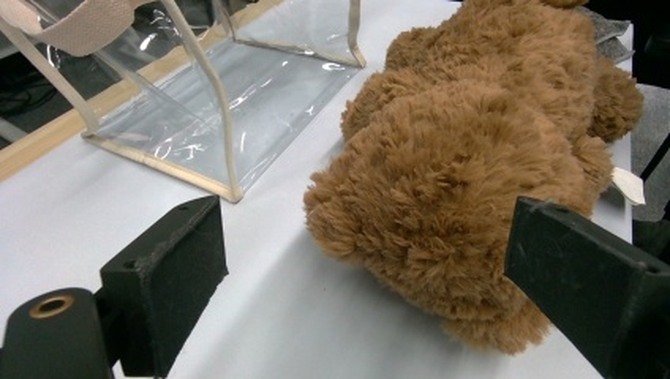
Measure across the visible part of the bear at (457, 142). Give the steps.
Actual size ≈ 17.1 cm
Endpoints: (354, 98), (594, 202)
Apparent size = sqrt((594 - 354)^2 + (202 - 98)^2) = 262 px
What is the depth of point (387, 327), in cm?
21.6
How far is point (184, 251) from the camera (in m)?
0.074
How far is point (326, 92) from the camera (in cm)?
39.2
